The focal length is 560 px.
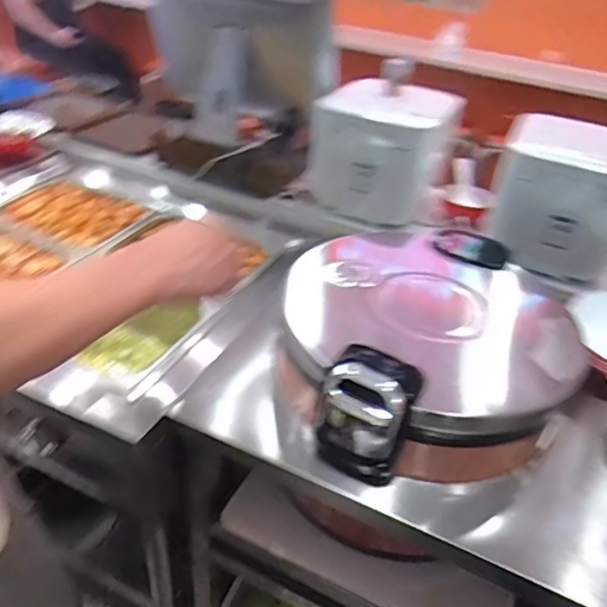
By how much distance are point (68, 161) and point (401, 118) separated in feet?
3.054

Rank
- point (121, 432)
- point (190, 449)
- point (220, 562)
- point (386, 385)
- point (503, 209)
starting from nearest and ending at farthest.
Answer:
point (386, 385) → point (121, 432) → point (190, 449) → point (220, 562) → point (503, 209)

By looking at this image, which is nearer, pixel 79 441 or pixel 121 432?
pixel 121 432

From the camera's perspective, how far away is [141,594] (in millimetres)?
1207

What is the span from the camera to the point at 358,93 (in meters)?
1.327

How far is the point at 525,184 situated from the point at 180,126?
0.829m

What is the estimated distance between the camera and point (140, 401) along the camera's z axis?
2.756ft

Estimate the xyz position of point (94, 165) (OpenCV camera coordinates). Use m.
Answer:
(-0.588, -0.389, 1.584)

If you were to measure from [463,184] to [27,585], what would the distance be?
1.215 meters

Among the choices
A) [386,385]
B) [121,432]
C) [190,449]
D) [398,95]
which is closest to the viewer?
[386,385]

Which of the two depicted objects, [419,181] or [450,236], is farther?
[419,181]

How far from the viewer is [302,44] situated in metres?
1.339

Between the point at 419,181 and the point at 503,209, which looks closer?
the point at 503,209

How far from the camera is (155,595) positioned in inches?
46.57

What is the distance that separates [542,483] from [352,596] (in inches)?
14.02

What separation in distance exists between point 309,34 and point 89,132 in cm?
71.7

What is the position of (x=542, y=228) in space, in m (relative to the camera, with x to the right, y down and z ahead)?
(0.490, -0.155, 1.153)

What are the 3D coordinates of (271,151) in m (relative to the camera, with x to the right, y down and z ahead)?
(-0.095, -0.449, 1.660)

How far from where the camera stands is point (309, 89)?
1428 mm

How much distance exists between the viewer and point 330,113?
122.9 cm

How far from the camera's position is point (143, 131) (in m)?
1.654

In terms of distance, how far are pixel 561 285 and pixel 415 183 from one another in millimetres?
395

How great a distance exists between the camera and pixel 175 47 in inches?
53.35
